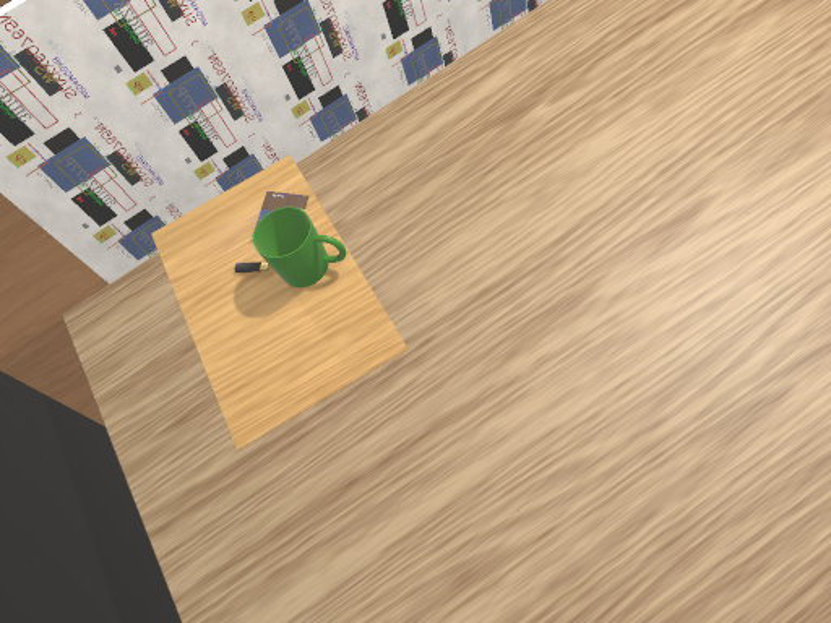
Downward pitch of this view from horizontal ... 59 degrees
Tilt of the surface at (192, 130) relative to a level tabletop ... 90 degrees
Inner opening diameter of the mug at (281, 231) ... 3.2 in
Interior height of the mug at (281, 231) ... 3.4 in
